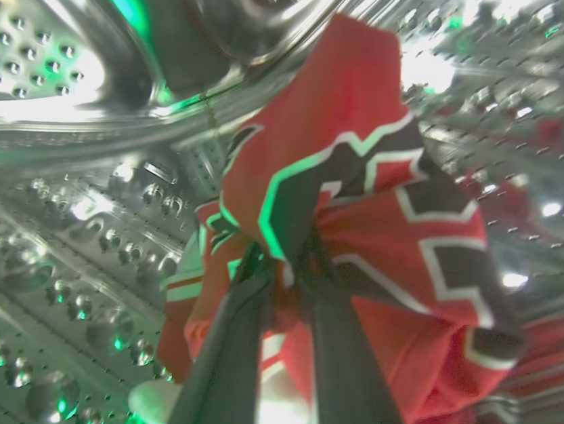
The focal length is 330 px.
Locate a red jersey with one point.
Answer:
(377, 248)

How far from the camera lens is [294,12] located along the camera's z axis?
0.277 meters

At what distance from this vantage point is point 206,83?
12.02 inches

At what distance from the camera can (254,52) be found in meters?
0.298

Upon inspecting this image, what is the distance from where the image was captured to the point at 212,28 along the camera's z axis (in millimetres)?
272

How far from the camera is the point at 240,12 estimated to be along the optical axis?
26.9 cm

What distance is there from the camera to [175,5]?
24.9cm

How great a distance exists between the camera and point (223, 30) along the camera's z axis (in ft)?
0.906

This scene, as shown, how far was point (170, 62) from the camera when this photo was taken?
0.283m
